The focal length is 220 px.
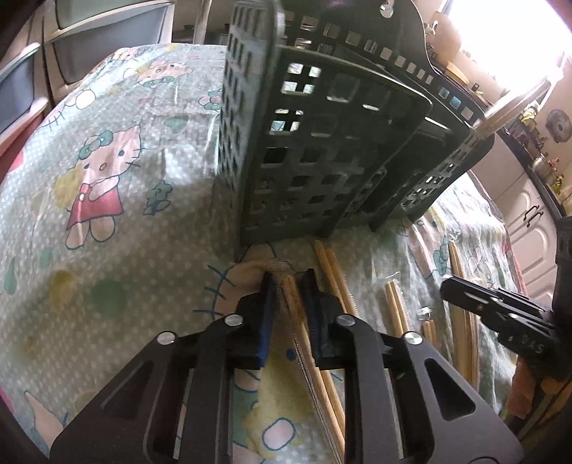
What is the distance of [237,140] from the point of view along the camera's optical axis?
7.4 cm

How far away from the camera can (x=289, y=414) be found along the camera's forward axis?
79 mm

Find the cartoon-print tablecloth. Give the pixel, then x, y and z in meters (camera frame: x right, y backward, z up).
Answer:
(106,200), at (-0.117, -0.108, 0.018)

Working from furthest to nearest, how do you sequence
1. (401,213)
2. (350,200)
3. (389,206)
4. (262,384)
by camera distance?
(401,213)
(389,206)
(350,200)
(262,384)

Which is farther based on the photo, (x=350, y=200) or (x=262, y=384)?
(x=350, y=200)

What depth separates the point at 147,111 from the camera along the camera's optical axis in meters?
0.165

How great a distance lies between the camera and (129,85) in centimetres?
19.0

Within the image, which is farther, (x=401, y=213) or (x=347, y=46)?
(x=401, y=213)

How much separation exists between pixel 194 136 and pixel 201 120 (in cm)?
2.7

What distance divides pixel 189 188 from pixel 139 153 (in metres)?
0.059

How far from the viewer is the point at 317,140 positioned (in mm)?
68

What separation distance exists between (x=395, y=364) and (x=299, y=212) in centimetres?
8.1

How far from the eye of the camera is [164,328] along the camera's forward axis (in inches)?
3.38

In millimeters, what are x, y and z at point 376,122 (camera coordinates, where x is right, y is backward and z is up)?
(32, -66, 36)

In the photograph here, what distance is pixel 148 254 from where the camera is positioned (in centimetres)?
10.1

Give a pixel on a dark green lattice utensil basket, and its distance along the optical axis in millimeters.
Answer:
[321, 160], 78 millimeters

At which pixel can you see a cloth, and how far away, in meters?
(370,262), 0.141 meters

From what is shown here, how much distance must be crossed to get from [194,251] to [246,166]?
0.064 meters

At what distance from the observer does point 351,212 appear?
128 millimetres

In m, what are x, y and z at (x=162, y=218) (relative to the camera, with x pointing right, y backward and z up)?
(-0.071, -0.115, 0.005)
